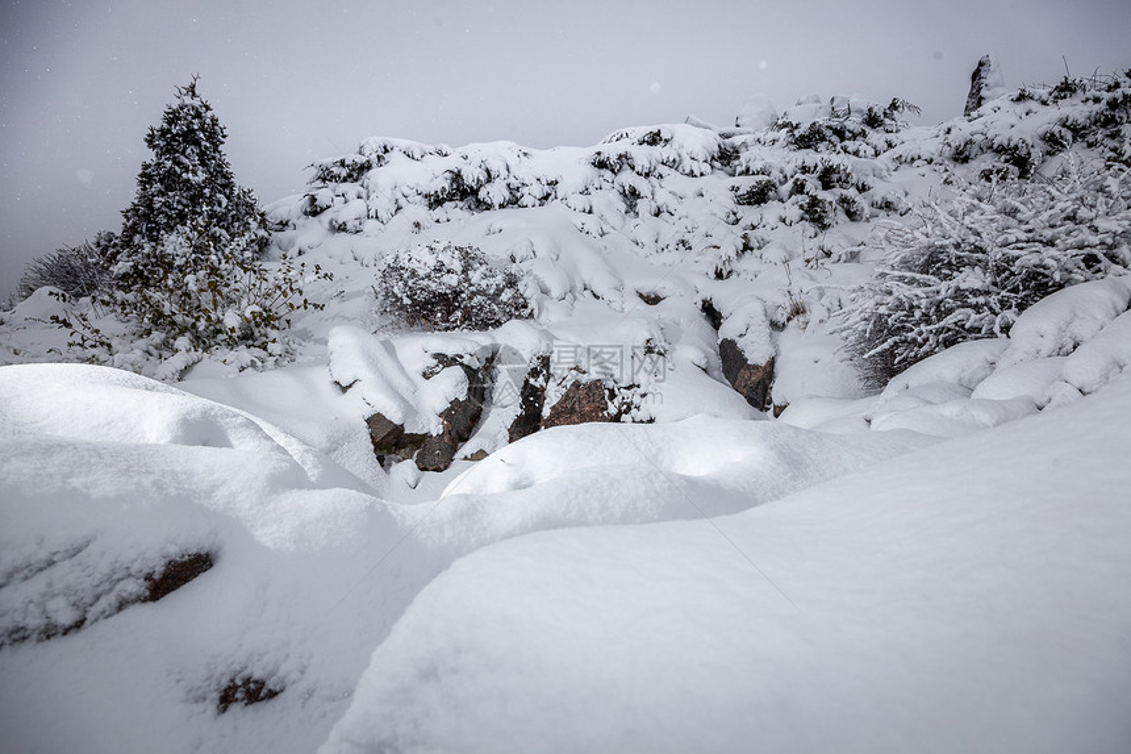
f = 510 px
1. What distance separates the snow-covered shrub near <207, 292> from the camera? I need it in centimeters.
400.3 cm.
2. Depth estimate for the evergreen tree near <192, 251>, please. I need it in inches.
174.7 in.
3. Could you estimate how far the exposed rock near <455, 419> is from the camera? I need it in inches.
134.7 in.
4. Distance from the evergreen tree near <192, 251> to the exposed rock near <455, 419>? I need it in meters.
3.046 m.
